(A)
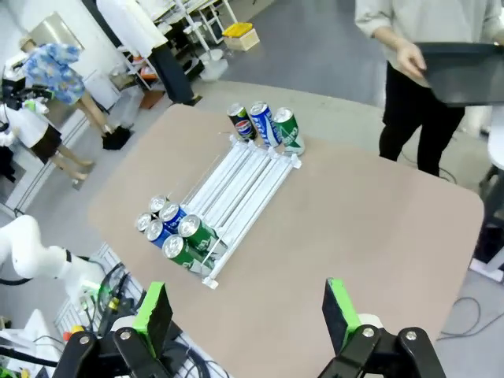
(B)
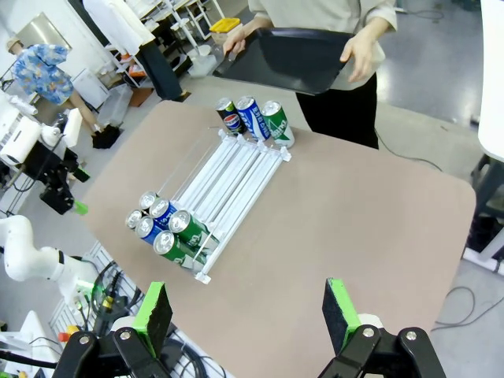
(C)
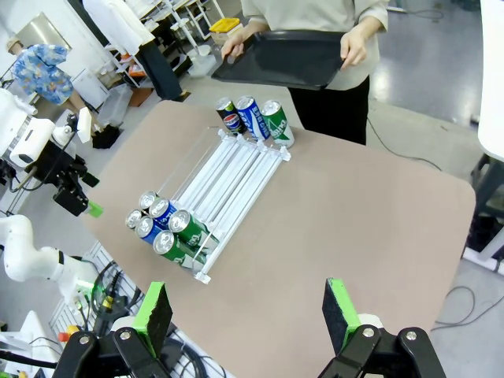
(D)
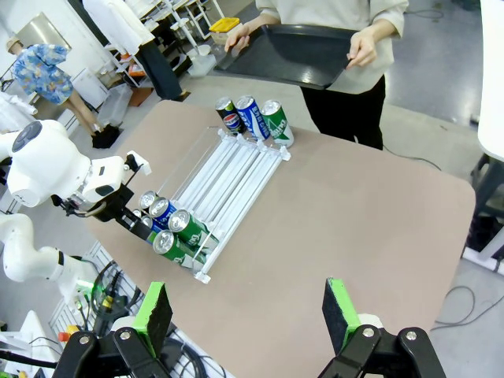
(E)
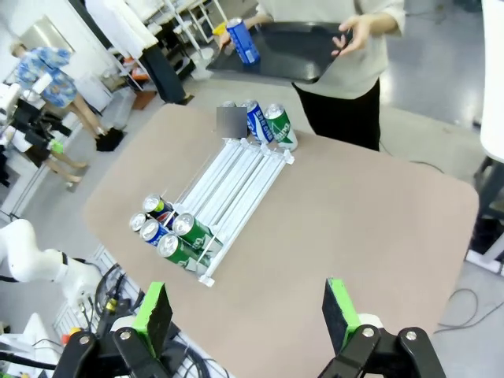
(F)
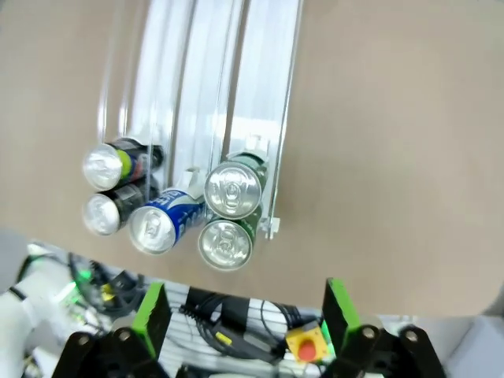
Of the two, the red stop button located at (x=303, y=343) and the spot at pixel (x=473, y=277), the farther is the red stop button located at (x=303, y=343).
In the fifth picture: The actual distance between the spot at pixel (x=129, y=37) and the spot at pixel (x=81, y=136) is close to two hundred twenty-eight centimetres.
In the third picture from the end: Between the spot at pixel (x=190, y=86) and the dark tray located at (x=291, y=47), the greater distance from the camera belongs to the spot at pixel (x=190, y=86).
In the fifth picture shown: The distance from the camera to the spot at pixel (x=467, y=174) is one hundred thirty-five centimetres.
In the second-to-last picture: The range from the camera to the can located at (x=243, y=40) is seventy-one centimetres.
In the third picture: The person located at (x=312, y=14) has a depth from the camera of sixty-eight centimetres.
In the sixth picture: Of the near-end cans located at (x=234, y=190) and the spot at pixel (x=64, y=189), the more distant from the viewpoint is the spot at pixel (x=64, y=189).
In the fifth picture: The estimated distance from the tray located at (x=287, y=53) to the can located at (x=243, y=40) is thirteen centimetres.
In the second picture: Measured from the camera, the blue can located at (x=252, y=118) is seventy-two centimetres away.
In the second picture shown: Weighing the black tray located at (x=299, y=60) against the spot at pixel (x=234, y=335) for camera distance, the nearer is the spot at pixel (x=234, y=335).
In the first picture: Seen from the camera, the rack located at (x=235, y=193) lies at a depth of seventy-five centimetres.
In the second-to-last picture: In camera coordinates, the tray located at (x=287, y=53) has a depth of seventy-two centimetres.
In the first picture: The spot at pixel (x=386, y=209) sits fifty-seven centimetres from the camera.
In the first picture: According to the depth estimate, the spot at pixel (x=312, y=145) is seventy-four centimetres from the camera.
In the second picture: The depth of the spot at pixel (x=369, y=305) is forty-eight centimetres.
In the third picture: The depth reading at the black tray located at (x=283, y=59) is seventy-five centimetres.
